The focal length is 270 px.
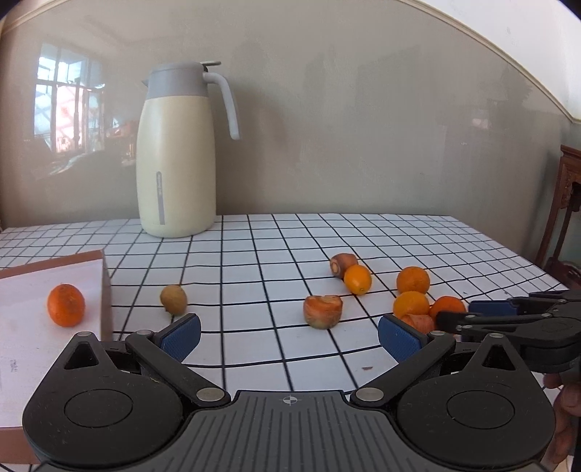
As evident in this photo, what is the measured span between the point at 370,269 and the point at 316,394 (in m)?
0.307

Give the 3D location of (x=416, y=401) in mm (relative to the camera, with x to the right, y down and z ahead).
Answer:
(31, 37, 54)

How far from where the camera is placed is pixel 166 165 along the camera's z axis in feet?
1.149

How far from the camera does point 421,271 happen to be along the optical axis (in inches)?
11.16

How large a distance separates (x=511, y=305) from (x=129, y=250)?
0.467 meters

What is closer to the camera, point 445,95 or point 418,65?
point 418,65

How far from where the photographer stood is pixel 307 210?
0.578 meters

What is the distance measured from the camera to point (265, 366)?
7.71 inches

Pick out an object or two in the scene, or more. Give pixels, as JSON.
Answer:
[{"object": "box", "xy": [105, 291]}]

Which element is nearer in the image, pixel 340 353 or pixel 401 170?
pixel 340 353

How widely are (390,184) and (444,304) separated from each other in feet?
1.425

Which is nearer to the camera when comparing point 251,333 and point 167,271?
point 251,333

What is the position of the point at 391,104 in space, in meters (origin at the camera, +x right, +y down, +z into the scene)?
(0.229, -0.330, 0.515)

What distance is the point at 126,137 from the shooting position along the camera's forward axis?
43.6 cm

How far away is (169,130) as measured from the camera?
0.335 metres

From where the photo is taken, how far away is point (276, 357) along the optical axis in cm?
20.7

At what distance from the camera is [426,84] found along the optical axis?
1.655 feet

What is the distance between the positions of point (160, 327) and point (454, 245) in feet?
1.628
